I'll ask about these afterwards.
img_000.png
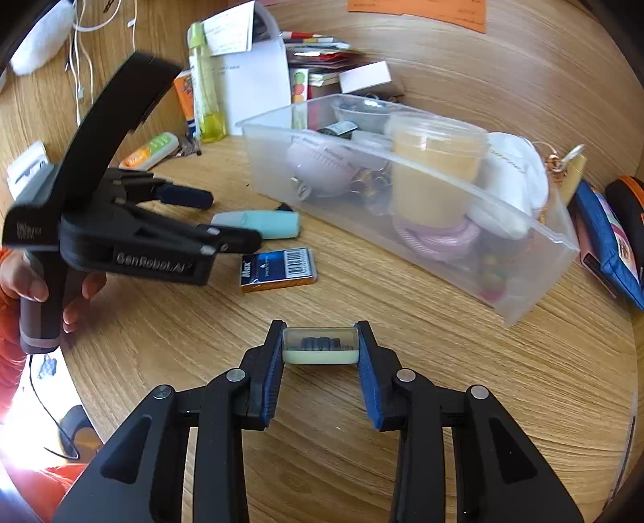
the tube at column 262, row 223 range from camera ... 7.0 inches.
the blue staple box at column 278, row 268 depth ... 6.3 inches.
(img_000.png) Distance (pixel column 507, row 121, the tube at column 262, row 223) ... 14.4 inches.
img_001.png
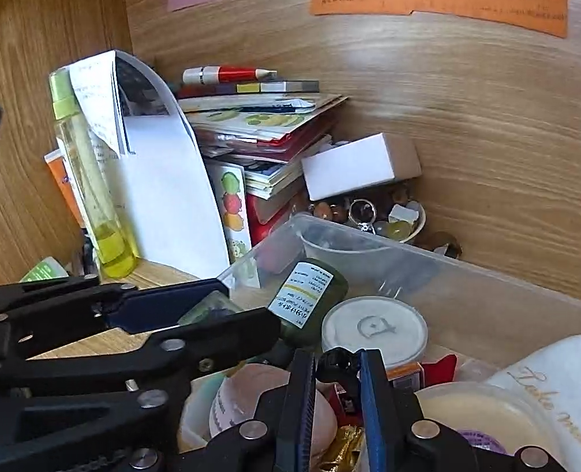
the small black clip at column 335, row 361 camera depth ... 4.4 inches.
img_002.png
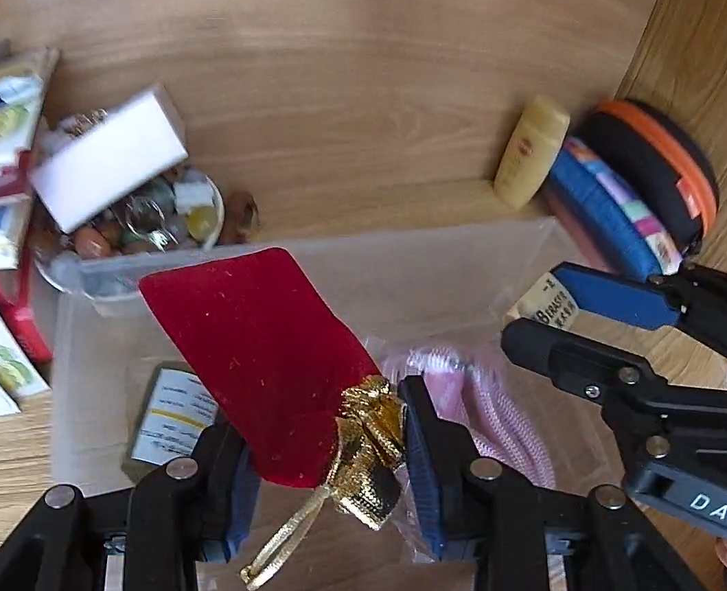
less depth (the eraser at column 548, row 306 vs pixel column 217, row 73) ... The eraser at column 548, row 306.
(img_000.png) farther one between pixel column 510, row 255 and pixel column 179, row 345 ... Pixel column 179, row 345.
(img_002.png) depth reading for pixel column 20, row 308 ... 5.7 inches.
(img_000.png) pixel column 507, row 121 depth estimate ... 9.2 inches.
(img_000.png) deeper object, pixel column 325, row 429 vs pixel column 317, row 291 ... Pixel column 317, row 291.
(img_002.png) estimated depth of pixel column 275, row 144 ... 10.6 inches.
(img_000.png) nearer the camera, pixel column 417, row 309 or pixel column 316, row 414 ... Pixel column 316, row 414.
